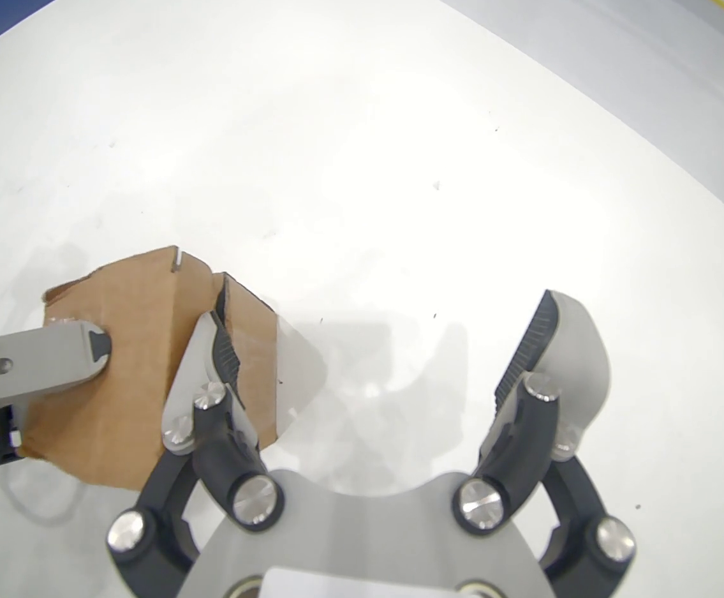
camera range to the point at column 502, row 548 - 5.3 centimeters
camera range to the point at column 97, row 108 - 26.5 centimeters
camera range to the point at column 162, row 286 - 11.2 centimeters
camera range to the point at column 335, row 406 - 19.6 centimeters
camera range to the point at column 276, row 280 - 22.0 centimeters
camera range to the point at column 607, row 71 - 120.9 centimeters
